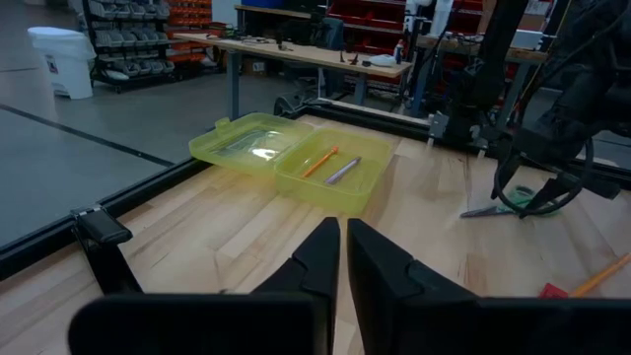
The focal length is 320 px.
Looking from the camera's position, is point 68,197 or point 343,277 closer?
point 343,277

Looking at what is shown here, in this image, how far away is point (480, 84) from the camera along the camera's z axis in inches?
24.10

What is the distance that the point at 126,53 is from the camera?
3590 millimetres

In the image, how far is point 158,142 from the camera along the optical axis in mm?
2473

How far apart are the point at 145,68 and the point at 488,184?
4110mm

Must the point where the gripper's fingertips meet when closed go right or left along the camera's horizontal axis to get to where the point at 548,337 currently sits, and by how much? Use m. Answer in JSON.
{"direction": "right", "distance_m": 0.017}

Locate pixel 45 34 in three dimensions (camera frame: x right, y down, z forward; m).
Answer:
(-2.494, -1.345, 2.899)

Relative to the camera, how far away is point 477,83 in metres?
0.611

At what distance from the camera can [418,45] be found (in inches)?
89.68

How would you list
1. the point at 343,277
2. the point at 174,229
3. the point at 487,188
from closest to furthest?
the point at 343,277 → the point at 174,229 → the point at 487,188

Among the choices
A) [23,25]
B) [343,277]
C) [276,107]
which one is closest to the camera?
[343,277]

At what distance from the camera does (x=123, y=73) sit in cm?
353.9

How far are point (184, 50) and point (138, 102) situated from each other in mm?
1267

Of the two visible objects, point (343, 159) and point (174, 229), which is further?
point (343, 159)

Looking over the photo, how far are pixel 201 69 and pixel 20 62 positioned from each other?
6.475 ft

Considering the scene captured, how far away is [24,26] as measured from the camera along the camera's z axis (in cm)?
356.4

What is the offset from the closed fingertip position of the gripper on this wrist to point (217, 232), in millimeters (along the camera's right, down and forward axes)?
(-124, 40, 253)

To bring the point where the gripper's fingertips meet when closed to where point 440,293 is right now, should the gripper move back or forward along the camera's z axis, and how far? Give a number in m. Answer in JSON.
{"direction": "back", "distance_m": 0.050}

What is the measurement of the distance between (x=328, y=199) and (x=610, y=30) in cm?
38.7

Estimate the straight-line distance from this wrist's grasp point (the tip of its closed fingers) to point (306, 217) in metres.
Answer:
0.301

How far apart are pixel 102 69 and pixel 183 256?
4.094m

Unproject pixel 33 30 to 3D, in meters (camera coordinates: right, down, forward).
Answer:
(-2.630, -1.391, 2.923)

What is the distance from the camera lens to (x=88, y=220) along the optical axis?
0.288 metres

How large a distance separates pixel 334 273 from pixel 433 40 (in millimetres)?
2426

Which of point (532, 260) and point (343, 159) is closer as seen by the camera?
point (532, 260)

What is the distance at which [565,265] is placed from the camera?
0.381 metres

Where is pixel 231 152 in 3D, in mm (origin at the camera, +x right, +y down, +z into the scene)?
(-144, -47, 533)
